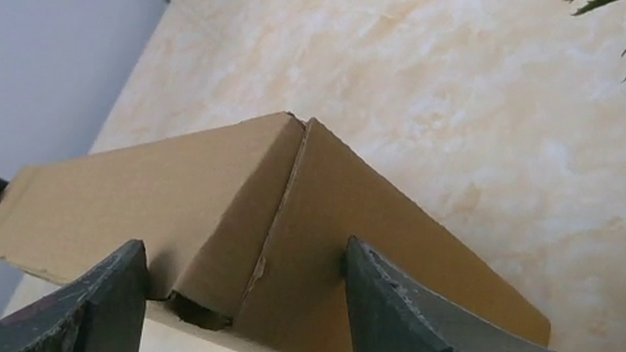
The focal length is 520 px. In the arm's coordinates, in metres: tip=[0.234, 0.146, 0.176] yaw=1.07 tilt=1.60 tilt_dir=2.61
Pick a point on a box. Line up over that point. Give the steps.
Box: at (277, 204)
Spot straight below the gripper: (250, 252)
Gap right in the image ≈ 0.017 m
Gap up in the image ≈ 0.004 m
Image right, in the arm's axes = (cos(yaw), sin(yaw)) = (cos(1.07), sin(1.07)) = (0.480, 0.877)
Image up, in the arm's axes = (-sin(yaw), cos(yaw)) = (-0.877, 0.480)
Move = gap right * image right + gap up * image up = 0.017 * (0.480, 0.877) + 0.004 * (-0.877, 0.480) = (0.005, 0.017) m
New position = tip + move = (0.234, 0.146) + (0.005, 0.017) = (0.239, 0.163) m
Length of the move = sqrt(0.005^2 + 0.017^2) = 0.018 m
Lined up before the move (within 0.02 m)? 0.018 < 0.02, so yes
